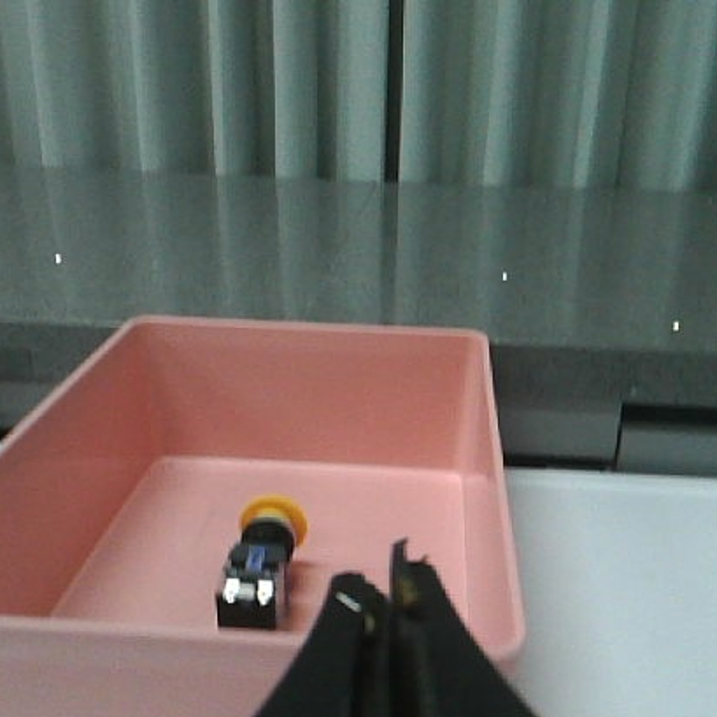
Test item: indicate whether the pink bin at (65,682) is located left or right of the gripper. left
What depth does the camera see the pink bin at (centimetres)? 30.6
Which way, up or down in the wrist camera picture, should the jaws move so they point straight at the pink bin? down
